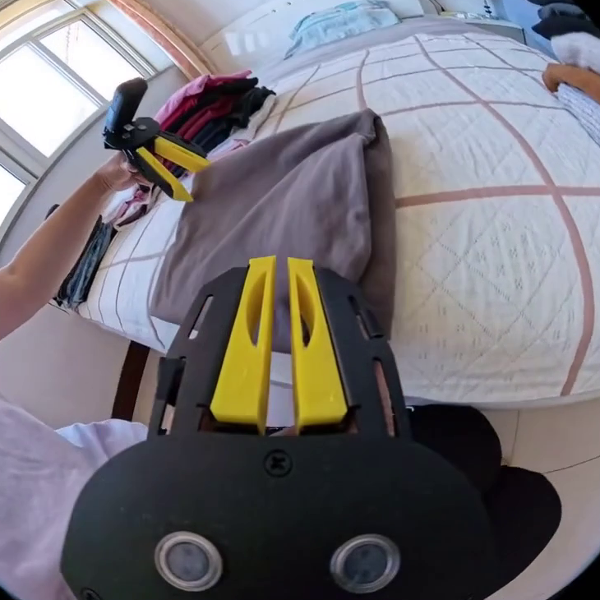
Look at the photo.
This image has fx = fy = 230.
Question: How far does the camera sit from the surface at (233,337)? Spell it out.
Answer: Eight centimetres

Question: Depth of the surface at (181,100) from the viewer? Spell it out.
Answer: Thirty-two centimetres

Question: i need the depth for the surface at (213,327)
Spell it out.
Answer: Eight centimetres

Question: Figure out whether the surface at (148,143) or the surface at (394,278) is nearer the camera.
Answer: The surface at (394,278)

Question: how about the surface at (444,204), is it farther than 26 centimetres from the camera
Return a boolean.
Answer: False

